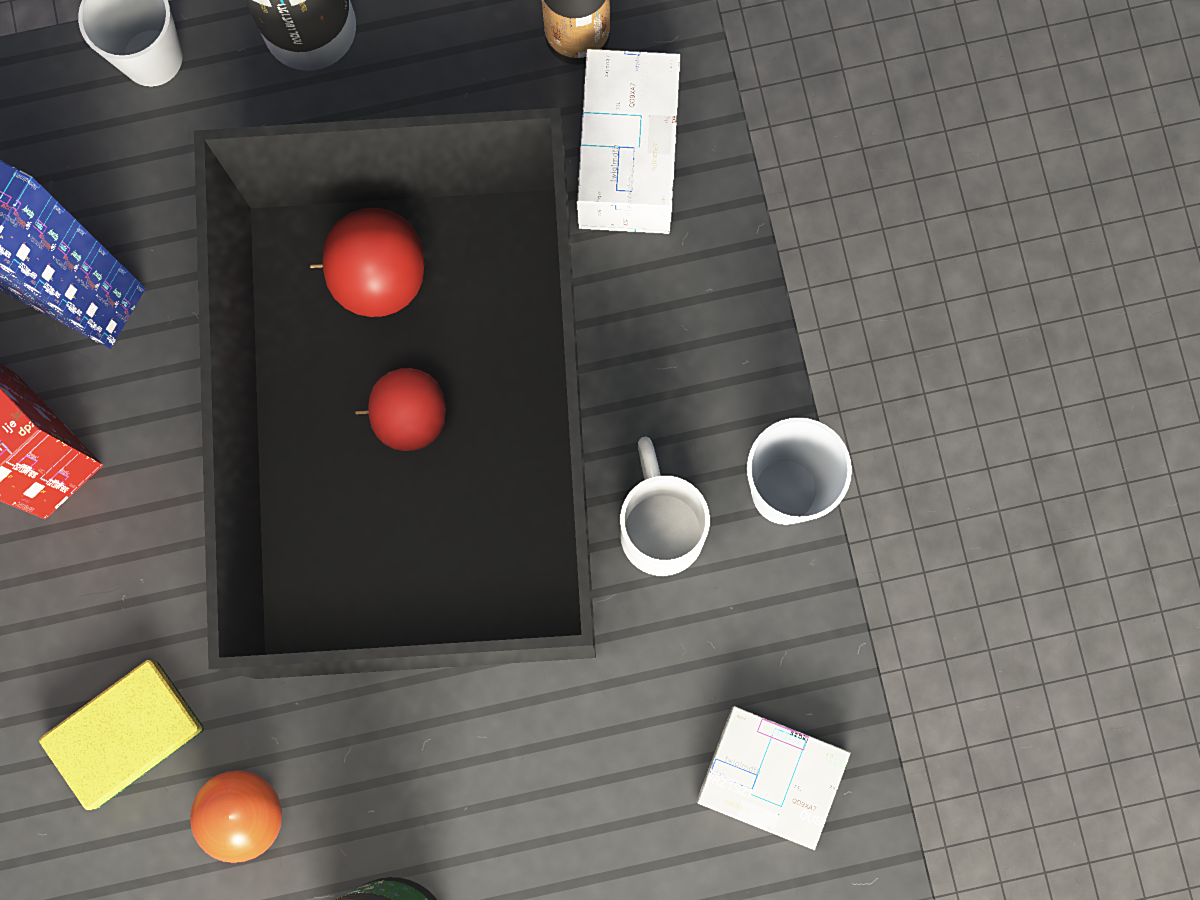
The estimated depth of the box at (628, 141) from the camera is 1.40 meters.
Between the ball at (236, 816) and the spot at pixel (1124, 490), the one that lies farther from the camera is the spot at pixel (1124, 490).
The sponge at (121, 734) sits 1.38 meters from the camera.
